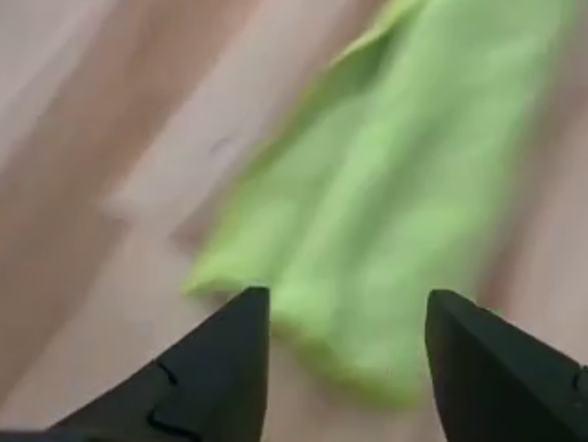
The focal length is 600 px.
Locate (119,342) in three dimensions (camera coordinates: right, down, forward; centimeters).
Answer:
(-6.0, 4.1, 20.5)

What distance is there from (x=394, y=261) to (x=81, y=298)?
115 mm

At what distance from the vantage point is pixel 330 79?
24.4 cm

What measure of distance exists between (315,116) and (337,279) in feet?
0.22

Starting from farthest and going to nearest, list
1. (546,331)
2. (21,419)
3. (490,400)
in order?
(546,331)
(21,419)
(490,400)

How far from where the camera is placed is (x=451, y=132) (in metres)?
0.25

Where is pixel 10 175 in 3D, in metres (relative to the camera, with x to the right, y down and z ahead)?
(-0.097, -0.016, 0.204)

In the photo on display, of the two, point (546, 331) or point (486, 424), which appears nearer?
point (486, 424)

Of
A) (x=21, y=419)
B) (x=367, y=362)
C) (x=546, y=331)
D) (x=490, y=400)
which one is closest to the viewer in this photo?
(x=490, y=400)

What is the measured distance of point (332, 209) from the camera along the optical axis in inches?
8.83

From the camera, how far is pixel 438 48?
0.25 meters

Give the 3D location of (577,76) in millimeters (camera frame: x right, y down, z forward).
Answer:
(137, -70, 282)

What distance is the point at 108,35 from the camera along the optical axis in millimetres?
223

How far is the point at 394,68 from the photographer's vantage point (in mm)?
247

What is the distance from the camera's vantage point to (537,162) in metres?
0.27

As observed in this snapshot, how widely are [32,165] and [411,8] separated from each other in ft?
0.55

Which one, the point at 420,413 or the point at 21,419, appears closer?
the point at 21,419

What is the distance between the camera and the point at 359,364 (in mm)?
216

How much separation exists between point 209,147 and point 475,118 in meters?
0.12

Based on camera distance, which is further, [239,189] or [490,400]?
[239,189]

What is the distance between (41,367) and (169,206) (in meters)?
0.07

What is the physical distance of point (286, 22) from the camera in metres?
0.24

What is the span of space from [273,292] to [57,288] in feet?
0.24
